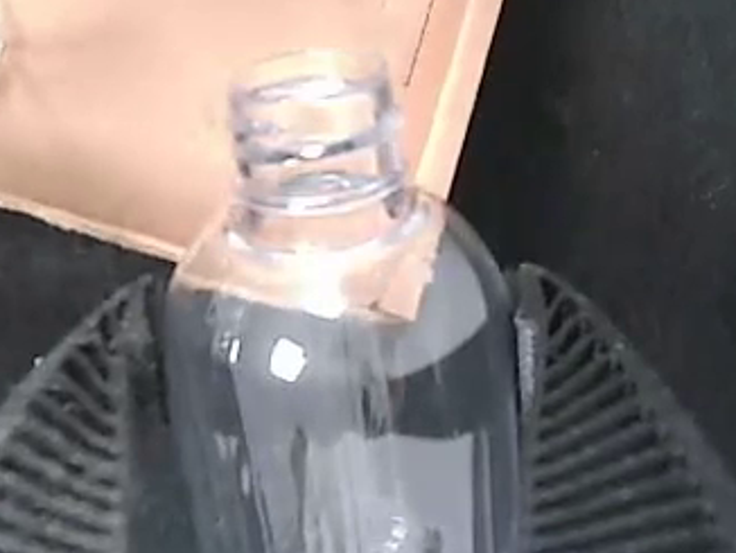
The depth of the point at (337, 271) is 127 millimetres.
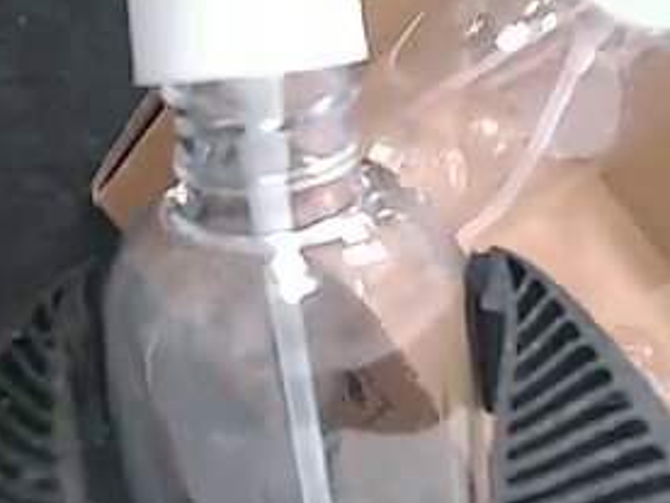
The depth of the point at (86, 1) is 262 millimetres.
